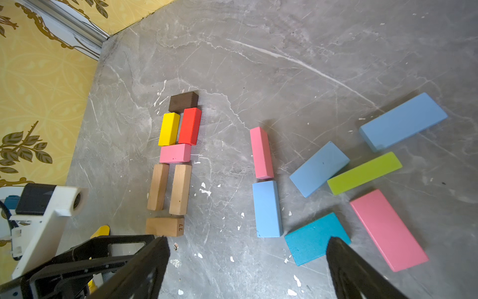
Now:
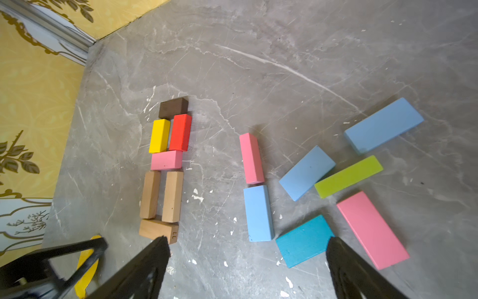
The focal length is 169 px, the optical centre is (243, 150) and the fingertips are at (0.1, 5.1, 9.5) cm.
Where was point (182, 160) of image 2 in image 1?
[191, 153]
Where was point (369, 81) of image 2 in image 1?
[387, 76]
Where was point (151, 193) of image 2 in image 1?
[159, 185]
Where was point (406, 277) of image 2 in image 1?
[424, 281]
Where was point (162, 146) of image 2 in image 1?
[171, 139]
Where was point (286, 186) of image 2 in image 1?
[297, 183]
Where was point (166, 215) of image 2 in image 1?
[174, 207]
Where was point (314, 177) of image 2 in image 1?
[327, 173]
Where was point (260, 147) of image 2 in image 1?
[270, 142]
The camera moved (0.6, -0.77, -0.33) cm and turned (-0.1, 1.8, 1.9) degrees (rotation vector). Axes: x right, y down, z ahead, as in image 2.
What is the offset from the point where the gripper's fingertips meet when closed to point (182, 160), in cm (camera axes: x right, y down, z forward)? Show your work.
Same point in image 1: (191, 153)
Lens distortion: small
Without the rotation = (191, 153) rotated by (0.1, -1.8, -1.9) degrees = (185, 155)
Disparity in y = 155 - 160 = -5 px, too small to triangulate
Depth ≈ 29.7 cm
Right of the camera ≈ -10.8 cm
Down from the camera ≈ 1.6 cm
Offset = (right, down, depth) - fingertips = (-10.8, 1.6, 29.7) - (0.1, 5.1, 9.5) = (-10.9, -3.5, 20.2) cm
Between the fingers? no
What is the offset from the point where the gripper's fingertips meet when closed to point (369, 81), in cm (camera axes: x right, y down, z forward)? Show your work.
Same point in image 1: (387, 76)
Lens distortion: small
Without the rotation = (387, 76) rotated by (0.1, -1.8, -1.9) degrees = (376, 73)
Disparity in y = 73 - 81 = -8 px, too small to triangulate
Depth ≈ 20.0 cm
Right of the camera ≈ 14.8 cm
Down from the camera ≈ -7.7 cm
Offset = (right, down, depth) - fingertips = (14.8, -7.7, 20.0) - (0.1, 5.1, 9.5) = (14.7, -12.8, 10.5) cm
Between the fingers? no
